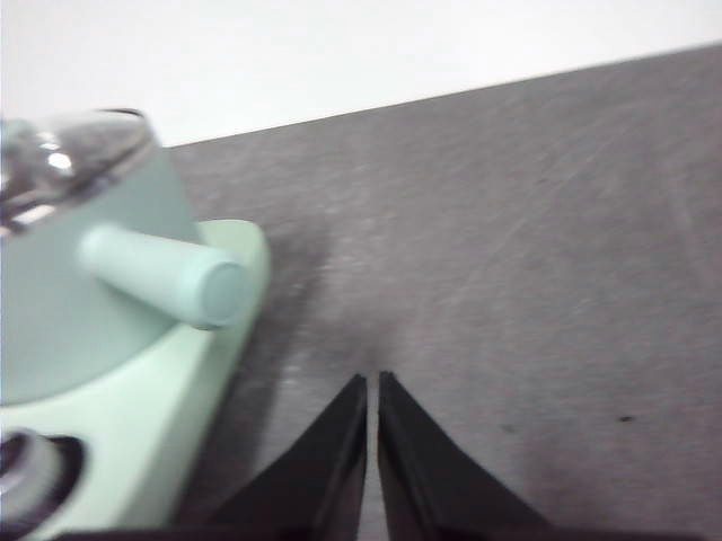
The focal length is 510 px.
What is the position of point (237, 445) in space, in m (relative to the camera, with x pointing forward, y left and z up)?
(0.269, 0.070, -0.093)

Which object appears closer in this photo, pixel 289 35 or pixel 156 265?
pixel 156 265

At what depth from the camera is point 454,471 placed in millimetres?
79

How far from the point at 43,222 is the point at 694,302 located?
1.069ft

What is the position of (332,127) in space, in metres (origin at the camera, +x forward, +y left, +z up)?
(0.671, 0.050, 0.186)

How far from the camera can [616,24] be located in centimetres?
60.5

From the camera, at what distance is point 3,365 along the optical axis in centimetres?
23.7

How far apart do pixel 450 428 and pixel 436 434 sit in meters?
0.168

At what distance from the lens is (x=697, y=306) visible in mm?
279

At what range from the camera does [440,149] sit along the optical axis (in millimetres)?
536

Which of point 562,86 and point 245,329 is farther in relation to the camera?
point 562,86

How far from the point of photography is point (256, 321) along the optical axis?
0.355 meters

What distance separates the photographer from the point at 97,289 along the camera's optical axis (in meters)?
0.236

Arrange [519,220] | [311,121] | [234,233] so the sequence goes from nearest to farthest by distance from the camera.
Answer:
[234,233] → [519,220] → [311,121]

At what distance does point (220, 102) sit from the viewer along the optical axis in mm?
723

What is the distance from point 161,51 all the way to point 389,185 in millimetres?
423

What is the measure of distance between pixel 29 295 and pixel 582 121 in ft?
1.609

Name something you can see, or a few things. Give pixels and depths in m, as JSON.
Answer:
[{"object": "pot handle", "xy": [170, 277], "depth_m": 0.187}]
